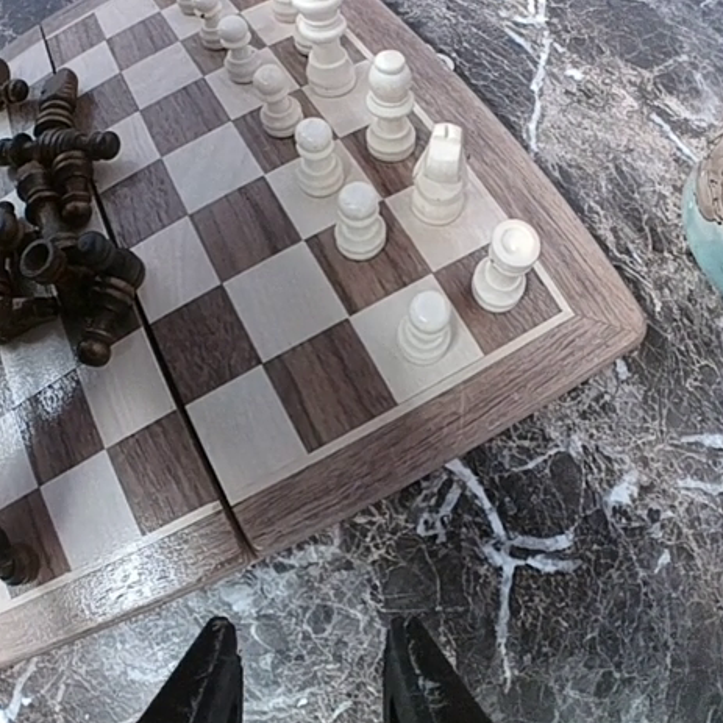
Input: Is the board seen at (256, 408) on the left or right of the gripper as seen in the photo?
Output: left
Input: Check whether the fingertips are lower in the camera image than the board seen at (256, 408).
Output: yes
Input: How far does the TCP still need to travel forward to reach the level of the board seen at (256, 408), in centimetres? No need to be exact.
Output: 8 centimetres
